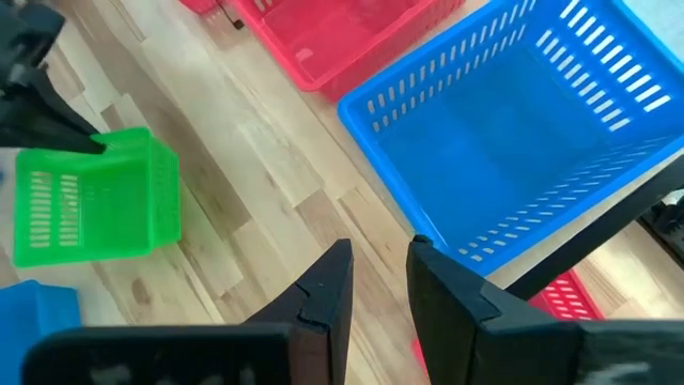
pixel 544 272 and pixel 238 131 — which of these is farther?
pixel 238 131

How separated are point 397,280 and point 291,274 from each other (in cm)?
11.4

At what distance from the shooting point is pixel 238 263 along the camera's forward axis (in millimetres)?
384

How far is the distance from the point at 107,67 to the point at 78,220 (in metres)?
0.201

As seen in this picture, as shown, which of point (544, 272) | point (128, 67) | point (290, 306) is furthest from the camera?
point (128, 67)

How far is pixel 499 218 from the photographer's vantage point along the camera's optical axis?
0.218 meters

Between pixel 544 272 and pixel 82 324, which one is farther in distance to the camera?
pixel 82 324

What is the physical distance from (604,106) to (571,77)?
0.027m

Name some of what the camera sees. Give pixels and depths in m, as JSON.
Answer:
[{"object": "shelf", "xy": [513, 139], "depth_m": 0.224}]

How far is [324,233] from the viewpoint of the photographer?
0.380m

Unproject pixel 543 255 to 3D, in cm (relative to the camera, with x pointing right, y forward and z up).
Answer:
(10.7, 18.8, -3.3)

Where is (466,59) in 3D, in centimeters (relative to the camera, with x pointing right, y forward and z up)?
(7.5, 21.7, 8.5)

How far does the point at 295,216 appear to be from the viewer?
0.386 meters

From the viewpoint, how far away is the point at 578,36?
19.9cm

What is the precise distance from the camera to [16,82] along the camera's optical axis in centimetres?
24.8

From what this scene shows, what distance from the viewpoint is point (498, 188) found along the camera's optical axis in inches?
8.68

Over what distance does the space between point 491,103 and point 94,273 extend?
0.451m

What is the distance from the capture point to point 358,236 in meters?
0.376
